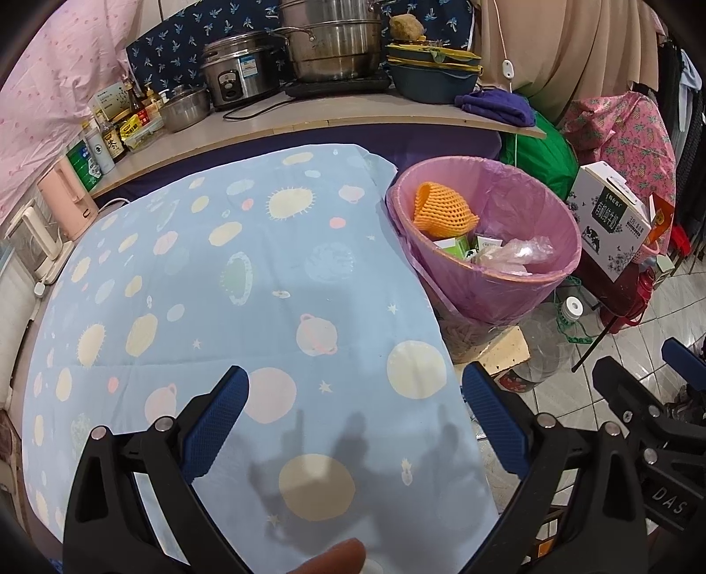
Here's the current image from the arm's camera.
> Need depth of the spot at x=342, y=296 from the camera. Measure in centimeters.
Around 25.0cm
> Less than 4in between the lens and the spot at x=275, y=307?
No
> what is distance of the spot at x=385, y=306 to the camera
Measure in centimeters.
Around 24.3cm
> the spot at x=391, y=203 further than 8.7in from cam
Yes
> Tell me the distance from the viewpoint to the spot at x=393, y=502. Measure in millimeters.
Around 143mm
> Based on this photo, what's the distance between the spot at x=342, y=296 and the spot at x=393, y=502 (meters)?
Around 0.181m
